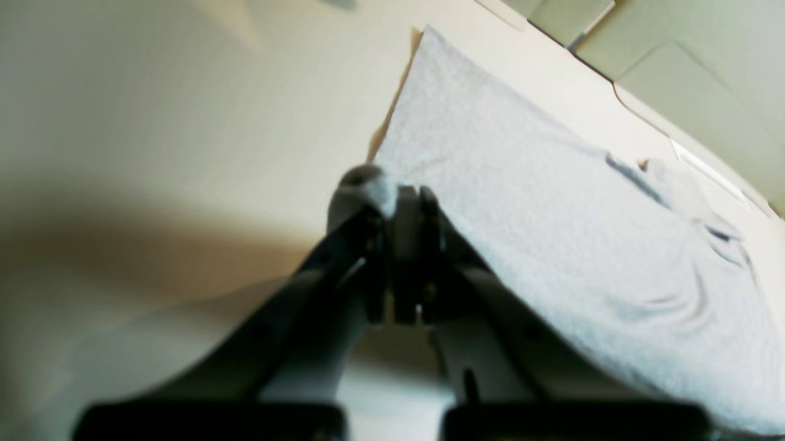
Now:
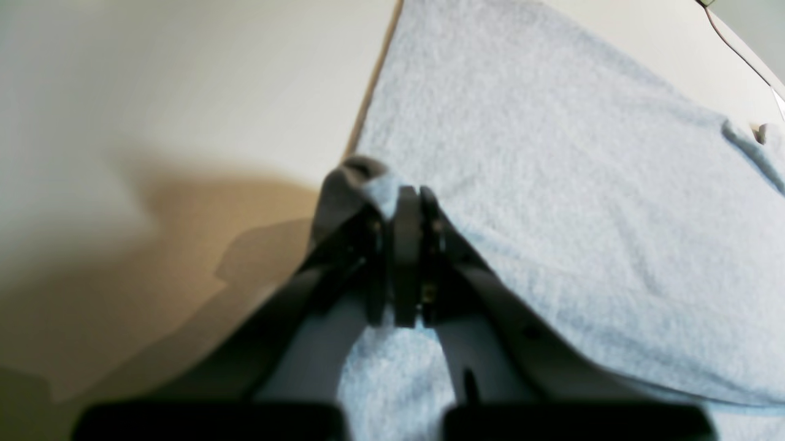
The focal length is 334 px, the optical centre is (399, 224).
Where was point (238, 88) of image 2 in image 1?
[329, 95]
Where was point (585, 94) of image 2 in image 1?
[515, 126]
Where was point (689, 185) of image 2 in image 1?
[578, 186]
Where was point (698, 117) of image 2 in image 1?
[588, 150]
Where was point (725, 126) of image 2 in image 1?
[607, 157]
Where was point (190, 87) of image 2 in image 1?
[306, 91]
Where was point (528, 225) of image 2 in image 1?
[478, 187]
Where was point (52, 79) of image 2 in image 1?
[245, 78]
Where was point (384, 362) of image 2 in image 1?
hidden
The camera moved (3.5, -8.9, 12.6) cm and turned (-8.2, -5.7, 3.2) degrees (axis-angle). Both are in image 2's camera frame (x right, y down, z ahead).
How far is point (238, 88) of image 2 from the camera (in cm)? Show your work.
Same point in image 1: (329, 95)
Lens distortion: small
With the camera's turn undone = (329, 95) rotated by (8.2, 5.7, -3.2) degrees = (351, 43)
Shift in x = 351 − 238 = 113 px
Pixels from centre = 351 − 399 = -48 px
Depth = (focal length × move right − pixels from centre × move ahead) / shift = (334 × 3.5 − (-48) × 12.6) / 113 = (1169 − (-604.8)) / 113 = 1773.8 / 113 = 15.7 cm
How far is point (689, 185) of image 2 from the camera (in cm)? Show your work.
Same point in image 1: (578, 186)
Lens distortion: small
With the camera's turn undone = (578, 186) rotated by (8.2, 5.7, -3.2) degrees = (626, 120)
Shift in y = 120 − 185 = -65 px
Pixels from centre = 120 − 224 = -104 px
Depth = (focal length × move down − pixels from centre × move ahead) / shift = (334 × (-8.9) − (-104) × 12.6) / (-65) = (-2972.6 − (-1310.4)) / (-65) = -1662.2 / (-65) = 25.6 cm
